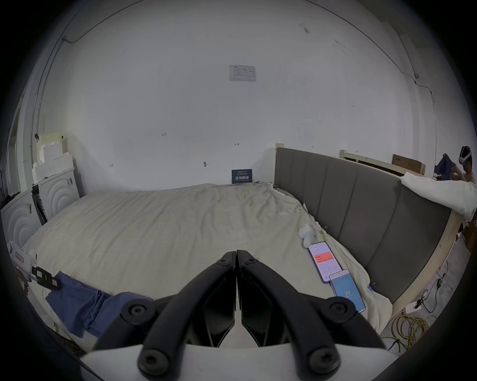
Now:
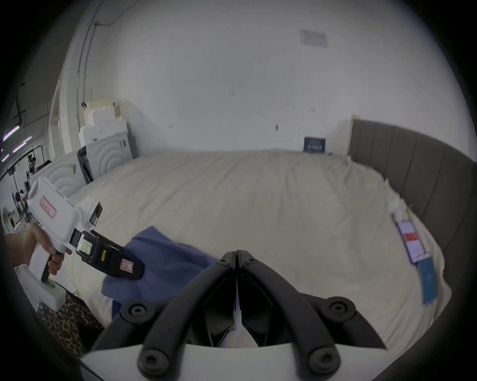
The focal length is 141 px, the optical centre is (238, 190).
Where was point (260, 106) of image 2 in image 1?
[189, 145]
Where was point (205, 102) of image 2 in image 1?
[140, 143]
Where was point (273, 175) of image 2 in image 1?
[193, 217]
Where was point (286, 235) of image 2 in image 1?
[193, 272]
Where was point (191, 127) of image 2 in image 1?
[129, 166]
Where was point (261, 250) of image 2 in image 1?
[174, 286]
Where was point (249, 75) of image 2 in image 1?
[179, 115]
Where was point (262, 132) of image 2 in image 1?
[192, 169]
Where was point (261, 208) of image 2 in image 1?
[177, 250]
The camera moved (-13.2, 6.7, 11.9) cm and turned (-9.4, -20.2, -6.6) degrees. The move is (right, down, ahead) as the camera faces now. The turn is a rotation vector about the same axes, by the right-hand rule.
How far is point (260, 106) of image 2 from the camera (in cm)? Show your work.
Same point in image 1: (189, 145)
Lens distortion: too large to triangulate
Depth ≈ 93.8 cm
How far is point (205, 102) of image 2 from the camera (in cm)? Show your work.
Same point in image 1: (140, 143)
Lens distortion: too large to triangulate
Depth ≈ 100.8 cm
